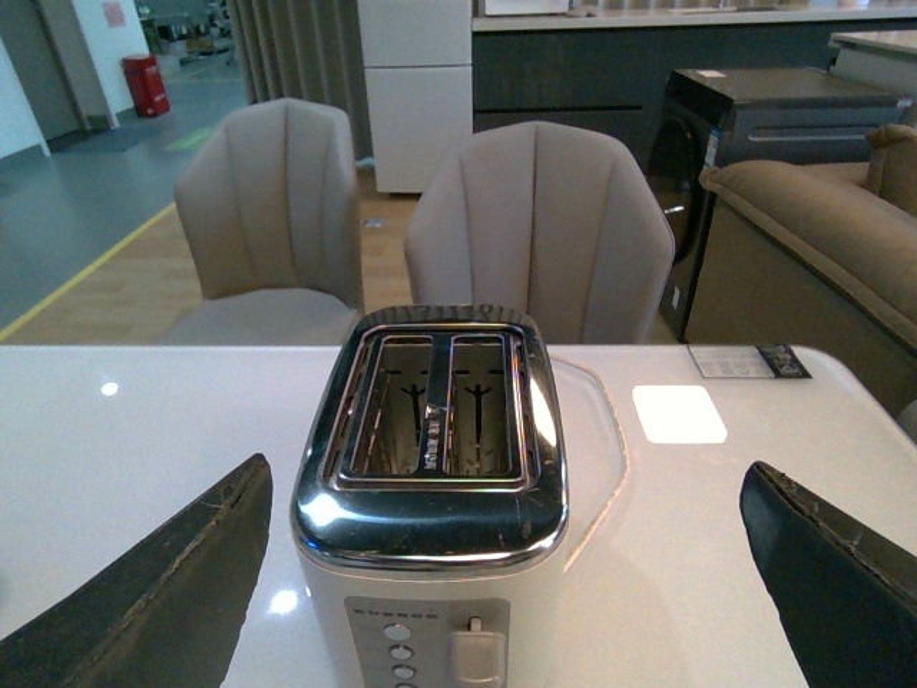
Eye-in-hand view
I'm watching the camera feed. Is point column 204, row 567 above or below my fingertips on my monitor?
below
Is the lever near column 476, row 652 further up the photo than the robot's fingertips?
no
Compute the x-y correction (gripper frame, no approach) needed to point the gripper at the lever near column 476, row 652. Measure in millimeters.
right 1 mm and down 217 mm
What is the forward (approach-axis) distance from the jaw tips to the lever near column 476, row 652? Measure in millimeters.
approx. 103 mm
